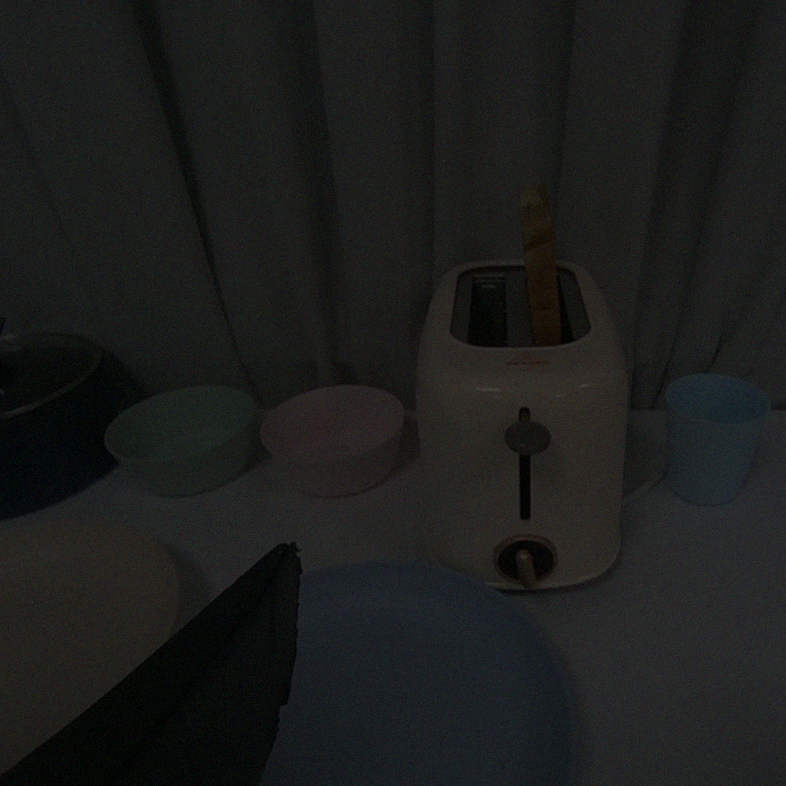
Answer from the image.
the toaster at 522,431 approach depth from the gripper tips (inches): 8.6
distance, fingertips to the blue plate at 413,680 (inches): 12.3
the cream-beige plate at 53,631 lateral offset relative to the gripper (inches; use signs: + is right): -11.2
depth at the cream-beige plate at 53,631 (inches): 16.1
